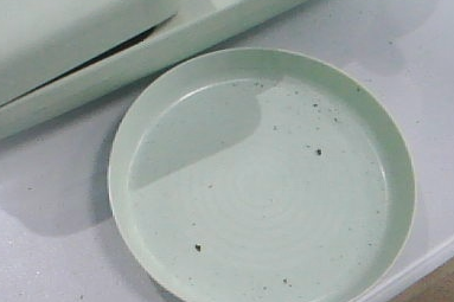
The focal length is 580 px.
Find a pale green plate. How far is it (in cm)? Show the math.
Position in the image: (261, 187)
Endpoints: (109, 176), (414, 190)
Apparent span = √((414 - 109)² + (190 - 176)²) = 305 px
True span ≈ 18.7 cm
Distance from the camera = focal length × true span / apparent span = 580 × 18.7 / 305 = 35.6 cm
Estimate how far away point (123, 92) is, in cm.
39.3
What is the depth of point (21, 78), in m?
0.302
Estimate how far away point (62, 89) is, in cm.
32.6
